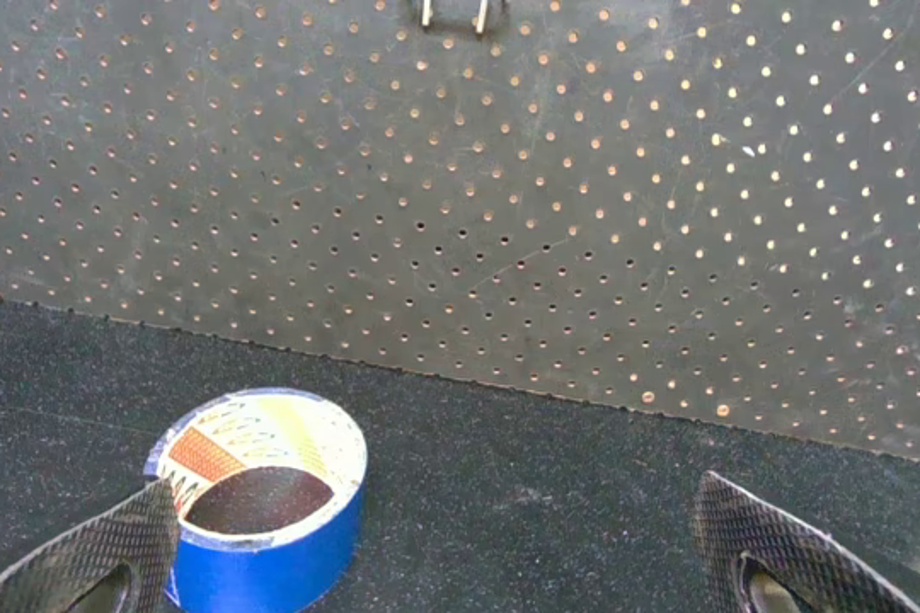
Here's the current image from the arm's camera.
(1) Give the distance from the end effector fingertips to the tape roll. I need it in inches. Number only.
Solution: 8.3
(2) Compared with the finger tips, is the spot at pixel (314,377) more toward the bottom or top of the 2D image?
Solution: top
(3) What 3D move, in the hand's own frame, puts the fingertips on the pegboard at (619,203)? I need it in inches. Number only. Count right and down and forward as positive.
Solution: (3.9, 0.9, 9.3)
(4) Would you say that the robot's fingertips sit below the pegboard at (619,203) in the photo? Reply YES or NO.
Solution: YES
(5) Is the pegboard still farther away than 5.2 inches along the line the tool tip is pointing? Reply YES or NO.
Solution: YES
